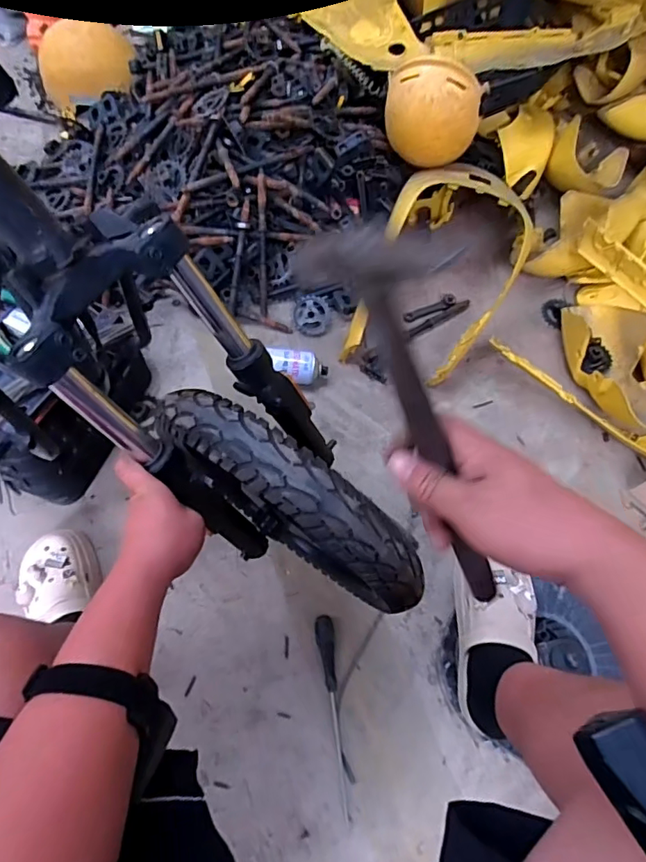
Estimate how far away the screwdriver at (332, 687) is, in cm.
84.2
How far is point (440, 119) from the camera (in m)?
1.03
